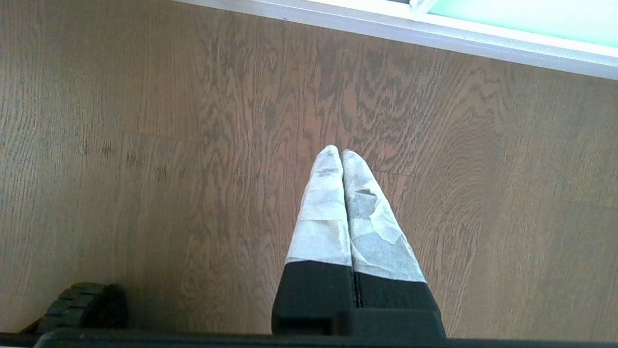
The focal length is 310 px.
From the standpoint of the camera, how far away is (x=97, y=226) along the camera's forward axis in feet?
1.726

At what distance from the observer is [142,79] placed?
497 millimetres

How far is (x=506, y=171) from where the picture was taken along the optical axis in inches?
21.20

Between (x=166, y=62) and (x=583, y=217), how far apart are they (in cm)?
77.5

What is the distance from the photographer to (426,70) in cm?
50.6

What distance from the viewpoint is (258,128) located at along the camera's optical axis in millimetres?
513

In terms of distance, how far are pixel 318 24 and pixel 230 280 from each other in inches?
17.88

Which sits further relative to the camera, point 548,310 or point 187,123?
point 548,310

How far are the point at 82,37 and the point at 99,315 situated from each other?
1.423 ft

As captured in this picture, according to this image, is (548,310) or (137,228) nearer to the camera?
(137,228)

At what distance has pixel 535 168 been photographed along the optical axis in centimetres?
54.0

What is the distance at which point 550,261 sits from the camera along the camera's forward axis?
568 millimetres

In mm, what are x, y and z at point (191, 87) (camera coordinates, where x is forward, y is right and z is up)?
(501, -194, 145)

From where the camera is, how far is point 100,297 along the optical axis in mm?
470

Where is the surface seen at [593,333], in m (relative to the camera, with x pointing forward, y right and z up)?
(0.596, 0.547, -0.302)

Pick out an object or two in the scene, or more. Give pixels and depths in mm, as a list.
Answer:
- sliding wardrobe door (522, 17): 387 mm
- black wheel (85, 304): 444 mm

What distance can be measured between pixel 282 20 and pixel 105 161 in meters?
0.372
